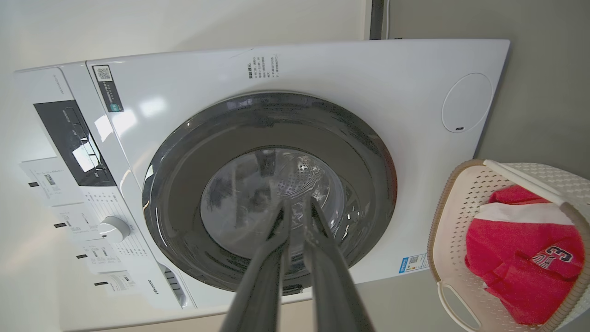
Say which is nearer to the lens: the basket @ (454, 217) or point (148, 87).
Point (148, 87).
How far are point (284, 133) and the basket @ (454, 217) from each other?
43 cm.
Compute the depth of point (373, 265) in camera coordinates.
71 cm.
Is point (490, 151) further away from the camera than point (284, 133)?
Yes.
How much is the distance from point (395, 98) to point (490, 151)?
31 cm.
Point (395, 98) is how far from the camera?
45 cm.
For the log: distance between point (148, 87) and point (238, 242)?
38 cm.
